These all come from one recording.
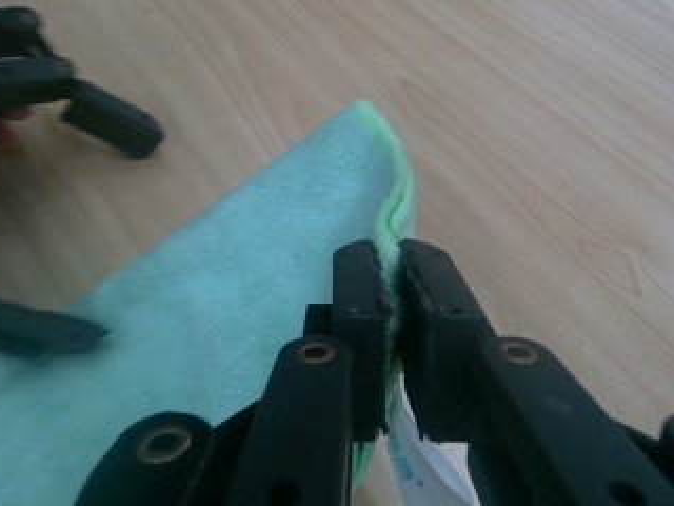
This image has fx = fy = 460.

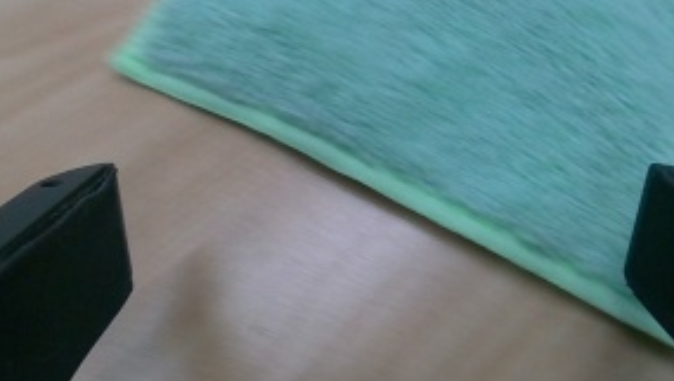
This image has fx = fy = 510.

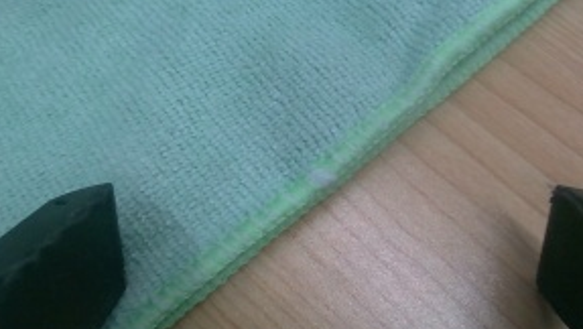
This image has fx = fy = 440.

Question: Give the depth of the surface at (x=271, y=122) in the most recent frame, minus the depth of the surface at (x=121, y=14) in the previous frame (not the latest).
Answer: -3.2 cm.

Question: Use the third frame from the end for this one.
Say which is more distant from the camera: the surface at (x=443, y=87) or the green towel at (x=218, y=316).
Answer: The surface at (x=443, y=87).

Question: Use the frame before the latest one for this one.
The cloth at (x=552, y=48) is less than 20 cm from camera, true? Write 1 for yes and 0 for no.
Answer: 1

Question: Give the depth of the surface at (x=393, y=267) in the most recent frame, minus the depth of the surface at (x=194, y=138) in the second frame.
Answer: -2.7 cm.

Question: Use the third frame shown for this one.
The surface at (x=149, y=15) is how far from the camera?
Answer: 12.3 cm.

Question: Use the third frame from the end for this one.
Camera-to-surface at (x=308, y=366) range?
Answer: 6.9 cm.

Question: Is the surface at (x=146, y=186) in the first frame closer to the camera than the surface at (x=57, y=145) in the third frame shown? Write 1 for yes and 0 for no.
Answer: 0

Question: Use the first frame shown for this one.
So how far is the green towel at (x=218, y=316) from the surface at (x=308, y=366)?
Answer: 12.4 cm.

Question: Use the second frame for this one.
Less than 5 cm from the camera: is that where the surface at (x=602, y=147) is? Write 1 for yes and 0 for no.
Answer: 0

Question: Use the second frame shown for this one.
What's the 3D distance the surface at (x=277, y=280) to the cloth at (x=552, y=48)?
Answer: 9.0 cm.

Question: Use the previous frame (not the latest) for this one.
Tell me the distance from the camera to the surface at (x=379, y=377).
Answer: 10.3 cm.

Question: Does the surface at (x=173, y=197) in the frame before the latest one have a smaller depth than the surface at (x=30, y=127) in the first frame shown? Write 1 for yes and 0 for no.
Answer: 1

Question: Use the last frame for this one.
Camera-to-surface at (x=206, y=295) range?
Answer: 9.6 cm.

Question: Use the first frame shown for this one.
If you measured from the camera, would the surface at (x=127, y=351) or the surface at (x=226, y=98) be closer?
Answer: The surface at (x=127, y=351).

